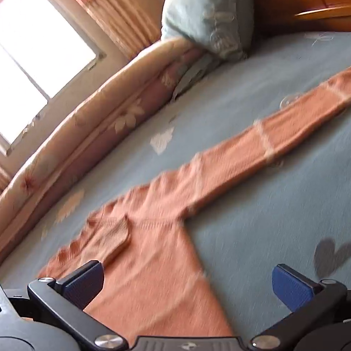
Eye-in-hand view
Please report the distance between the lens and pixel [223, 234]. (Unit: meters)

It's 0.269 meters away.

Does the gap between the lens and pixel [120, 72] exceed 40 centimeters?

Yes.

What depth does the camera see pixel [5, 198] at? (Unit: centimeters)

Roughly 95.9 centimeters from the viewpoint.

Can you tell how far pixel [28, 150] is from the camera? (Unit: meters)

Maybe 2.401 meters.

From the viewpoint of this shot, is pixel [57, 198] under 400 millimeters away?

No.

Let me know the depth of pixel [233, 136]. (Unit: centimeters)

I'd estimate 40.6 centimeters.

